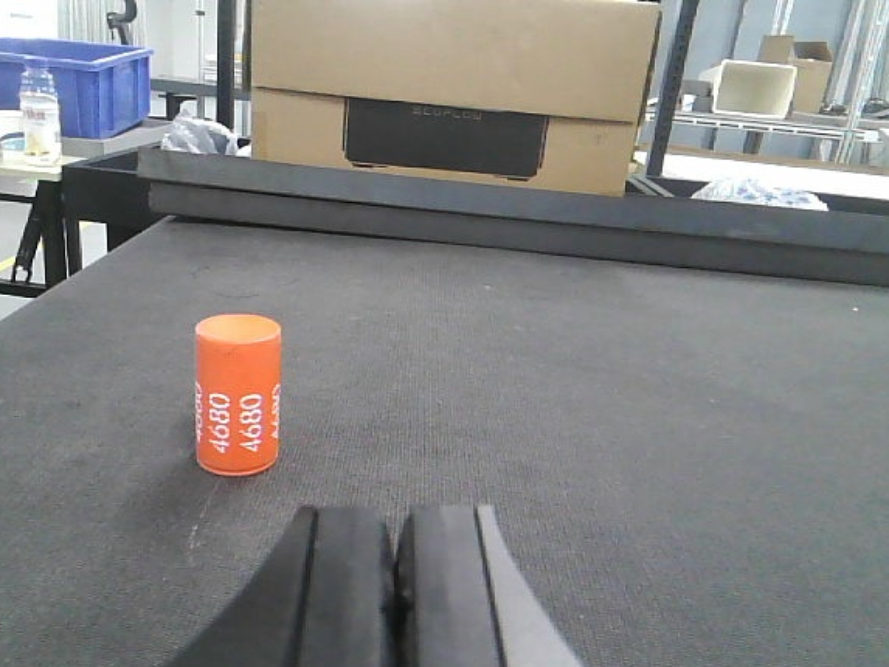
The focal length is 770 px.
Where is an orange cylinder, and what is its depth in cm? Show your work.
Position in the image: (239, 396)
Edge pixels: (236, 477), (239, 314)
Apparent span = √((239 - 236)² + (477 - 314)²) = 163 px
True span ≈ 8.7 cm
Depth = focal length × true span / apparent span = 770 × 8.7 / 163 = 41.1 cm
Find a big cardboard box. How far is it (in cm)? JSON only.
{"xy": [453, 93], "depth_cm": 88.8}
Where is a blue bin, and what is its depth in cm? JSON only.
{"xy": [92, 96], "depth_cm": 147.5}
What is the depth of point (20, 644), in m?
0.294
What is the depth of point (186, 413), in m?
0.478
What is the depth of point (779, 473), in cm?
47.3
